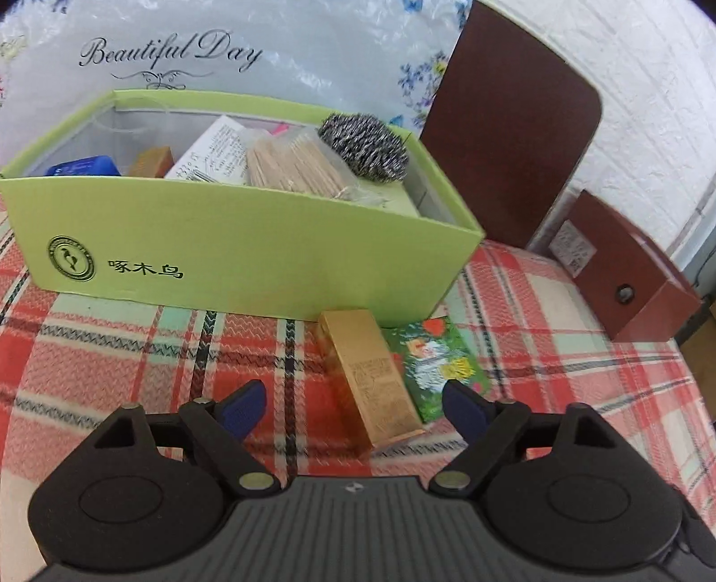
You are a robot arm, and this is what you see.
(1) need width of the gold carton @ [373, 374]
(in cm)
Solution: It measures about 3.6 cm.
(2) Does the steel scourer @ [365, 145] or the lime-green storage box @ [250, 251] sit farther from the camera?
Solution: It would be the steel scourer.
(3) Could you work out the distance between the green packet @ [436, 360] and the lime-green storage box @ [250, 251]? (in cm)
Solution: Best guess: 12.6 cm.
